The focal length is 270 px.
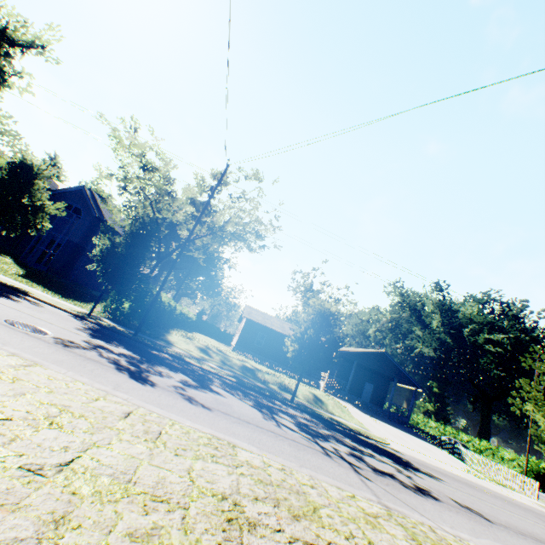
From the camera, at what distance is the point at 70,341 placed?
808cm

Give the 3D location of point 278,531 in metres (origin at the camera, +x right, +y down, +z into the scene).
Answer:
(0.07, 3.13, 3.29)

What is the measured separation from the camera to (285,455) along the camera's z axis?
622 centimetres

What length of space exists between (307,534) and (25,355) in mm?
5981

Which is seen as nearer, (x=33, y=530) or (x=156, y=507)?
(x=33, y=530)

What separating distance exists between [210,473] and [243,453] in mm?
1411

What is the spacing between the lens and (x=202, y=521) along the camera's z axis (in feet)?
9.60

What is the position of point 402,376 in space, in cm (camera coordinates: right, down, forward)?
(1442, 1159, 3027)

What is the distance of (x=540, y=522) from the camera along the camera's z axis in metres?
11.8

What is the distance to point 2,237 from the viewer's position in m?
28.4

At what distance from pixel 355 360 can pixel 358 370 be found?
5.96 metres

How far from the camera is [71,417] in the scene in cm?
379

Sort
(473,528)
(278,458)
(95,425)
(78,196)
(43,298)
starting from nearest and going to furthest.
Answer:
(95,425), (278,458), (473,528), (43,298), (78,196)

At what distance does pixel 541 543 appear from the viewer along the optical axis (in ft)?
27.2

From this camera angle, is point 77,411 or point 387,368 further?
point 387,368

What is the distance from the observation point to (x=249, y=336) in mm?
33188

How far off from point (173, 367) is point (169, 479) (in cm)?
828

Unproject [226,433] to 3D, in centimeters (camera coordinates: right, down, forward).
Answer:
(-101, 354, 601)

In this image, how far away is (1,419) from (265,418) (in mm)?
7260

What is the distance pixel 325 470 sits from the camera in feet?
20.9

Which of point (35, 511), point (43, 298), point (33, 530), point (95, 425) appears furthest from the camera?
point (43, 298)

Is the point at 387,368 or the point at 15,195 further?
the point at 387,368

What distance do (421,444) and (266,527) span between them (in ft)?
82.1
